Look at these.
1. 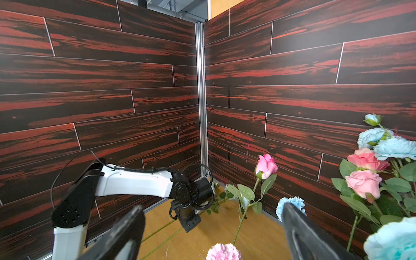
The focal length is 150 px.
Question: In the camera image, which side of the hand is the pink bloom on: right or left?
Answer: right

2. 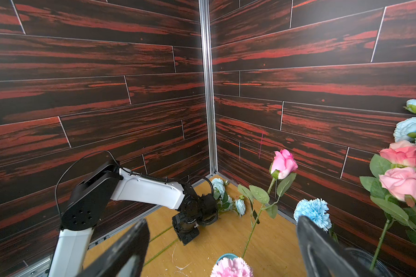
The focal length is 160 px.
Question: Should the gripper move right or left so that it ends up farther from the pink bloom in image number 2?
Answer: left

